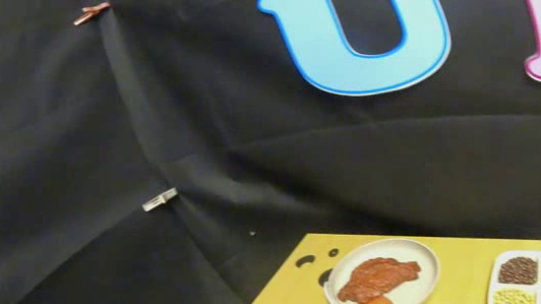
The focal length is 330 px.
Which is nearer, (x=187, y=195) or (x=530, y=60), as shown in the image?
(x=530, y=60)

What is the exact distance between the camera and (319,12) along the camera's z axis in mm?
603

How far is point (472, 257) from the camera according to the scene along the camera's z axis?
506 millimetres

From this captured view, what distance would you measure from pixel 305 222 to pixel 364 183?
0.24 metres

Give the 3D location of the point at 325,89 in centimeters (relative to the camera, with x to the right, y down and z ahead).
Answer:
(10.3, -14.7, 66.5)

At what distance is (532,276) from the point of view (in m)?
0.38

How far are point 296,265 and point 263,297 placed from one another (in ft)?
0.40

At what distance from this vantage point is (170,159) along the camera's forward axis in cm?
96.3

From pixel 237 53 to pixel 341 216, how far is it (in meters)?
0.52

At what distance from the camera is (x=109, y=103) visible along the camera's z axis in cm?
90.4

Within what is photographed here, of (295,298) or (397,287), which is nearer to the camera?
(397,287)

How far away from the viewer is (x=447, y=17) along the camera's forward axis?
47.9 cm

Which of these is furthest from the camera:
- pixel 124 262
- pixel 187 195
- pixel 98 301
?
pixel 187 195

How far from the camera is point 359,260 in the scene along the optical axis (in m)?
0.61

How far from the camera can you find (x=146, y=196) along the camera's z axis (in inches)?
36.40

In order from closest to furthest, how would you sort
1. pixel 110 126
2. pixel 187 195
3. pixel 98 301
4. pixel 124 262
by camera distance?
pixel 98 301, pixel 124 262, pixel 110 126, pixel 187 195

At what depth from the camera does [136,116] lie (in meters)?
0.94

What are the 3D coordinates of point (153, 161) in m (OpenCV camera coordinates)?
(-0.350, 0.010, 0.962)

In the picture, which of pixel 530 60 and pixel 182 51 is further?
pixel 182 51

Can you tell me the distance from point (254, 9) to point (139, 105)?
46.3cm

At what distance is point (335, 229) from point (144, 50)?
2.660ft

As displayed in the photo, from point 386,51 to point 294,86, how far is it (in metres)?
0.21

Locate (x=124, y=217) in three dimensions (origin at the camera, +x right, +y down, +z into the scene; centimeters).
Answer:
(-41.2, 17.2, 85.7)
